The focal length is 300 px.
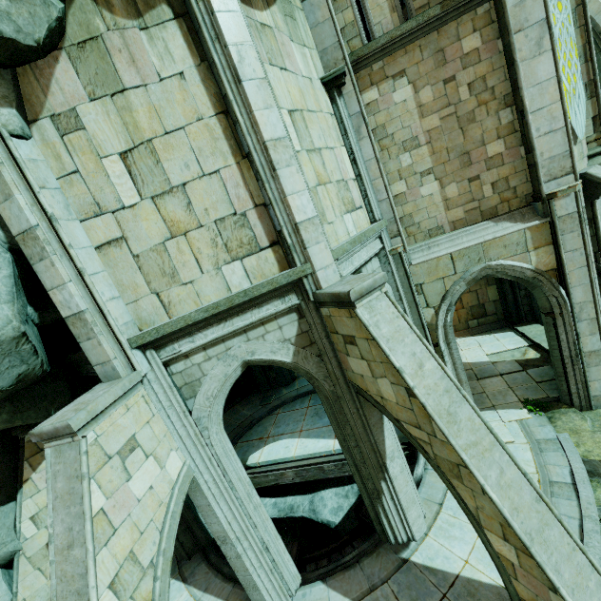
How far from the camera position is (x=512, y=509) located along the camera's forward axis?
4.31m

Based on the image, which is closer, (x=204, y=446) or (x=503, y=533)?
(x=503, y=533)

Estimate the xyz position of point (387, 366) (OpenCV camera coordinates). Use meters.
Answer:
(1.43, 1.09, 5.00)

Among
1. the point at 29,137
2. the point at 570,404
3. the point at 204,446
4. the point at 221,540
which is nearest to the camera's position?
the point at 29,137

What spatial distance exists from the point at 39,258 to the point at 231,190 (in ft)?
10.6

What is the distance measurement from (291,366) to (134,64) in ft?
19.5

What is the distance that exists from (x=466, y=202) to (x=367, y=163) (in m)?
2.96

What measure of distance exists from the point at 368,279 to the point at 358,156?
4.48 meters

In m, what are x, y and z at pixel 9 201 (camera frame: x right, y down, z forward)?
(-4.38, -1.50, 4.60)

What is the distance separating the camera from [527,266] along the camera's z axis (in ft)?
26.2

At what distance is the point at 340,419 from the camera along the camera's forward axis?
258 inches

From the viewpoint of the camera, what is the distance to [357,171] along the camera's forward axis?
316 inches

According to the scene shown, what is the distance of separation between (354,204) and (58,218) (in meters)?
6.10

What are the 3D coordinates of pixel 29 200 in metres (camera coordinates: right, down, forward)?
(-4.14, -1.53, 4.67)

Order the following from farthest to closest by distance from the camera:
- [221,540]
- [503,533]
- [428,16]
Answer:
[428,16] > [221,540] > [503,533]

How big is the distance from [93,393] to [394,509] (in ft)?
22.5

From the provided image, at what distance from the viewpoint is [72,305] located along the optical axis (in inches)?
196

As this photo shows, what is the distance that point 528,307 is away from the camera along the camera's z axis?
1345 cm

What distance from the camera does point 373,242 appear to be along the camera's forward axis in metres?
8.07

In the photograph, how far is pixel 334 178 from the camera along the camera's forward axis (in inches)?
284

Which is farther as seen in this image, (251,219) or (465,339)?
(465,339)

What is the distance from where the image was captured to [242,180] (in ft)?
18.0
